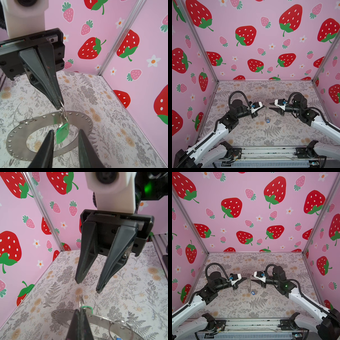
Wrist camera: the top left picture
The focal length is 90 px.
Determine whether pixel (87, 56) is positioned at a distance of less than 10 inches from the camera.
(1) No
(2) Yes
1
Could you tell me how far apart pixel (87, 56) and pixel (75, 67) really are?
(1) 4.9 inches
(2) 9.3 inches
1
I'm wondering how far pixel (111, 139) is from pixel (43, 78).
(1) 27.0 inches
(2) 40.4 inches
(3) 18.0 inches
3
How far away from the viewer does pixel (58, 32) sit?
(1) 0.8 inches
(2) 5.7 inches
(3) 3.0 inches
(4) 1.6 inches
2
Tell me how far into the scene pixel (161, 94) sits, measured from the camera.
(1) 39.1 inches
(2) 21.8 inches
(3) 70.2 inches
2
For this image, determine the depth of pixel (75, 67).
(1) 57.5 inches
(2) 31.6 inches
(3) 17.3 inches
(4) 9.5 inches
2
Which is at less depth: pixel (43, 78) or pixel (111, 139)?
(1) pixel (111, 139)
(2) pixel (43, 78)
2
